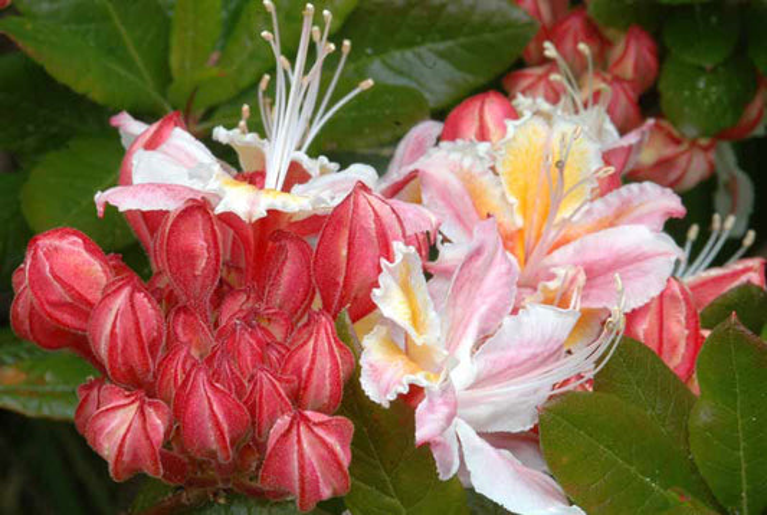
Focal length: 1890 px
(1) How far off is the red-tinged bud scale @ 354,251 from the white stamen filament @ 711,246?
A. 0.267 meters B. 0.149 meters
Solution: B. 0.149 meters
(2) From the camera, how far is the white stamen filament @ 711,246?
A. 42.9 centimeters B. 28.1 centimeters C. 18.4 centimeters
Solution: A. 42.9 centimeters
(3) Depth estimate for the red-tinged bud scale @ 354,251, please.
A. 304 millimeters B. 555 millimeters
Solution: A. 304 millimeters
